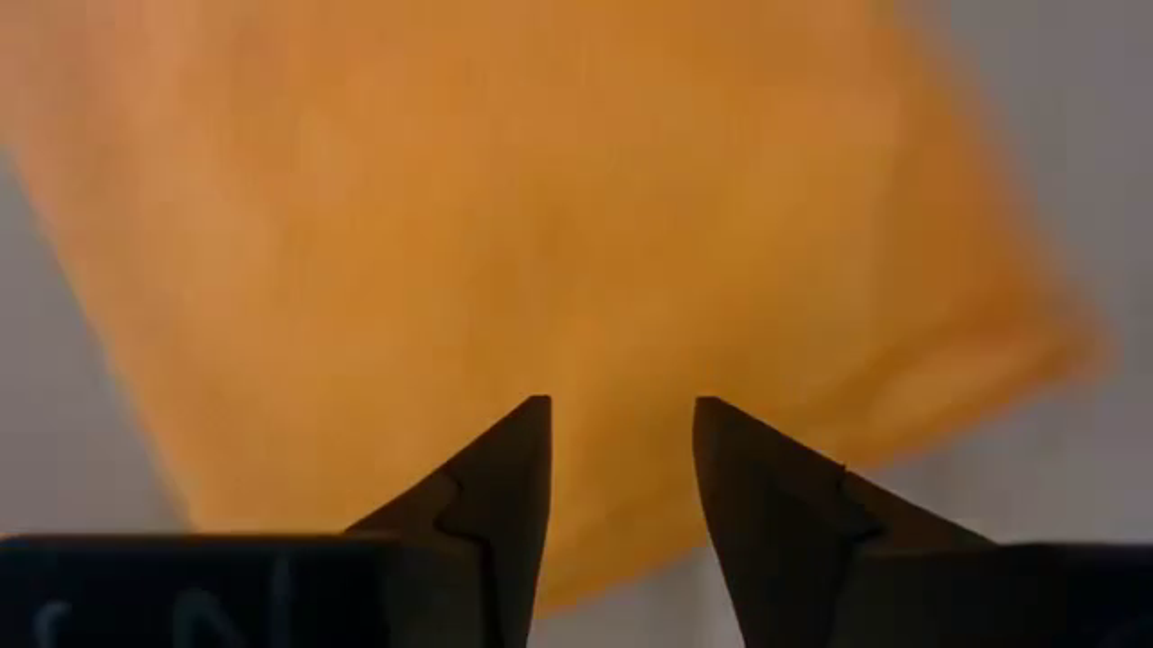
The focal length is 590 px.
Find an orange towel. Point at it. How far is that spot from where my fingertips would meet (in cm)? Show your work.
Where the fingertips would meet: at (635, 431), depth: about 11.0 cm
Orange towel: at (543, 236), depth: about 13.2 cm
Ahead = object depth - fingertip depth = 13.2 - 11.0 = 2.2 cm
Right of the fingertips: about -1.9 cm
Down from the fingertips: about -4.0 cm
Distance = sqrt(ahead^2 + right^2 + down^2) = sqrt(2.2^2 + (-1.9)^2 + (-4.0)^2) = 4.9 cm
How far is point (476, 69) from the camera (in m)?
0.133
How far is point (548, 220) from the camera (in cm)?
13.1
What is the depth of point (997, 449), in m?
0.121
